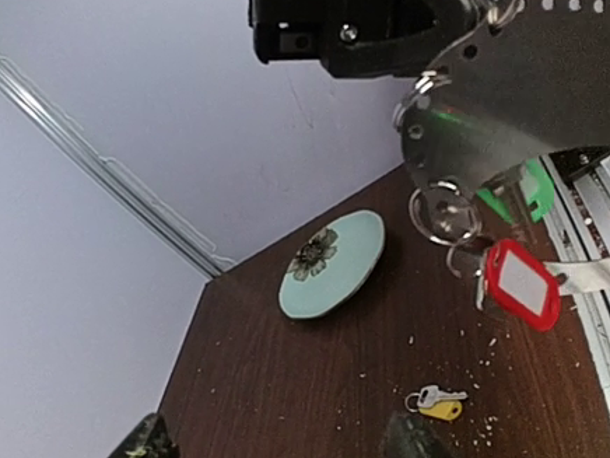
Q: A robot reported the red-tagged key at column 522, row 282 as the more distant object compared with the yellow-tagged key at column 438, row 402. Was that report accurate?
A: No
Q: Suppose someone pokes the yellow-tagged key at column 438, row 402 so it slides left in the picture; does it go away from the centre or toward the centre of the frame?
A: Toward the centre
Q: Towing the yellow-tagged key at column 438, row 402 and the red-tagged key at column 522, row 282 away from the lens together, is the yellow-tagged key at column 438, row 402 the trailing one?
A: No
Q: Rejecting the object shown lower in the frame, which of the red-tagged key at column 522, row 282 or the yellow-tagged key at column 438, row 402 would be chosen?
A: The red-tagged key
